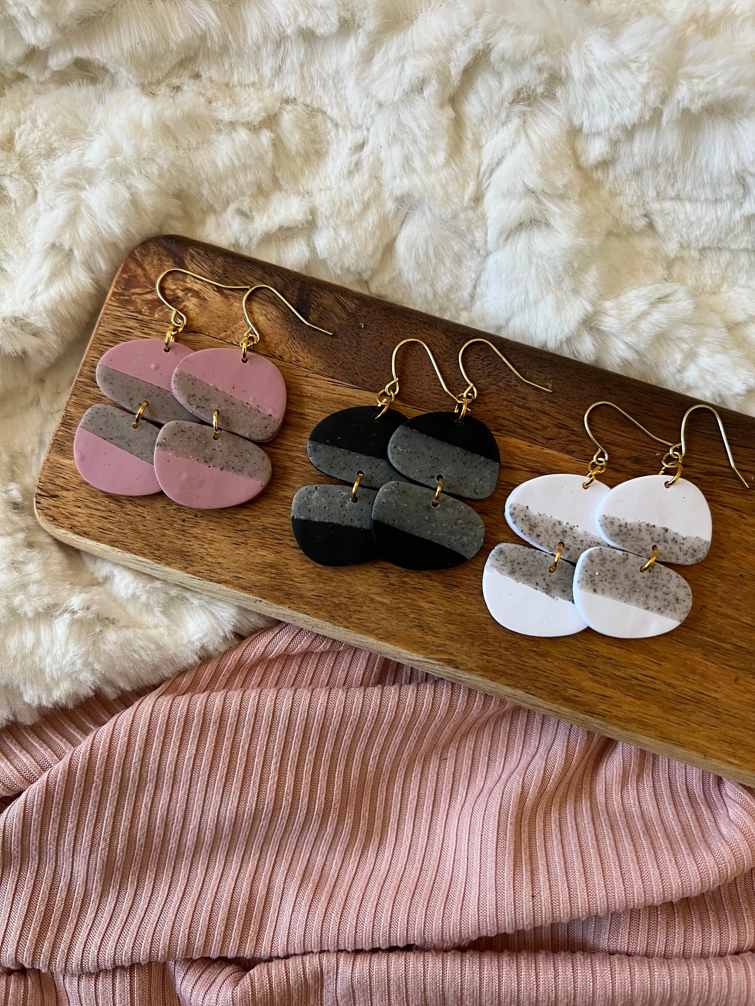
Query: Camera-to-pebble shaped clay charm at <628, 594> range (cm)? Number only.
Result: 19.0
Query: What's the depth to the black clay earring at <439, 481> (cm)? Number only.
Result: 19.4
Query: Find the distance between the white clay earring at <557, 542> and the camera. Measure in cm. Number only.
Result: 19.3
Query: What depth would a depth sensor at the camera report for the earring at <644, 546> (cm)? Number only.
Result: 19.2
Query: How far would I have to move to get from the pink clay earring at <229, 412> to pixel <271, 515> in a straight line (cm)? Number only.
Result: 2.5
